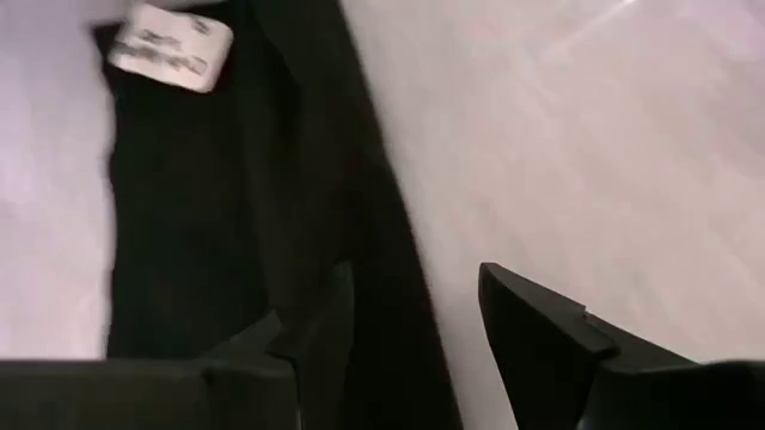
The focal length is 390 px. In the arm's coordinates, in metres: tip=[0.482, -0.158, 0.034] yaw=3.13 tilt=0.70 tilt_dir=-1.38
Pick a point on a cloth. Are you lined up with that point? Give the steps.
Cloth: at (216, 215)
Going straight down, the gripper lands at: (429, 300)
Error right in the picture ≈ -0.089 m
Error up in the picture ≈ 0.038 m
Picture right, in the arm's axes = (cos(yaw), sin(yaw)) = (cos(3.13), sin(3.13)) = (-1.000, 0.012)
Picture up, in the arm's axes = (-sin(yaw), cos(yaw)) = (-0.012, -1.000)
Move = error right * picture right + error up * picture up = -0.089 * (-1.000, 0.012) + 0.038 * (-0.012, -1.000) = (0.089, -0.039) m
Target = tip + move = (0.482, -0.158) + (0.089, -0.039) = (0.571, -0.197) m
Distance to move = sqrt(0.089^2 + (-0.039)^2) = 0.097 m
Lined up (within 0.02 m)? 0.097 >= 0.02, so no
